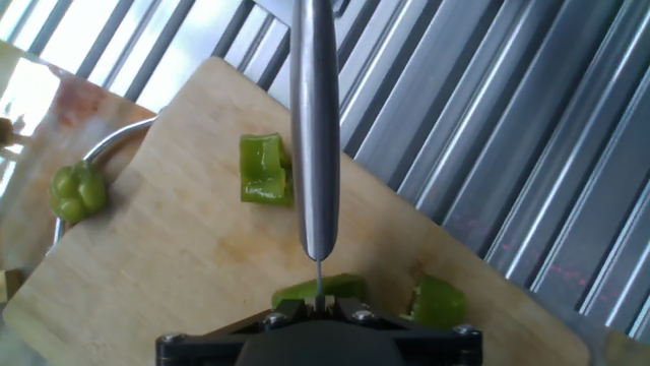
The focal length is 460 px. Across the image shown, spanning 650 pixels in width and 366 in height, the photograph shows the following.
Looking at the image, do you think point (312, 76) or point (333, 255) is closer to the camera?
point (312, 76)

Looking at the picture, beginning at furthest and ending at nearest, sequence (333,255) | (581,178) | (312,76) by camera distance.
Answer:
(581,178) → (333,255) → (312,76)

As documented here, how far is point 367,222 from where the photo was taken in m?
0.31

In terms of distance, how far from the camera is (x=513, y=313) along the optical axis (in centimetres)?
31.1

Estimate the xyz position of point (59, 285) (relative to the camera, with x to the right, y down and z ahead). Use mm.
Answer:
(-183, 72, 314)

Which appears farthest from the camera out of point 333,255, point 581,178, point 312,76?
point 581,178

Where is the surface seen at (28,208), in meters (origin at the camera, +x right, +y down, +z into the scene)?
(-0.216, 0.022, 0.332)

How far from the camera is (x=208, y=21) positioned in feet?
1.11

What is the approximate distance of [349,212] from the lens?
312 mm

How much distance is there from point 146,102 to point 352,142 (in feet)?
0.50

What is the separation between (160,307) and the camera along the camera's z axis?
31.2cm

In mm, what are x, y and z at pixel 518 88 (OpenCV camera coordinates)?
(139, -65, 335)

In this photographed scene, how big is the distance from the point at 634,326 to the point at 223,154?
31.4 cm

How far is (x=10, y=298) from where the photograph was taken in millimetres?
320

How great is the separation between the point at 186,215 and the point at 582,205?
0.28 meters

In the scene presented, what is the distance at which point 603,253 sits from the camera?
329mm

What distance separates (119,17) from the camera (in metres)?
0.34

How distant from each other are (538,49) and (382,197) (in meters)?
0.16

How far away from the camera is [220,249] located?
0.31 m

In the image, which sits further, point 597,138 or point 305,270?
point 597,138

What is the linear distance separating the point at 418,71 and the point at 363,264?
146mm

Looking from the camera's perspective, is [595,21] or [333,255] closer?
[333,255]

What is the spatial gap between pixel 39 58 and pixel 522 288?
0.39 meters
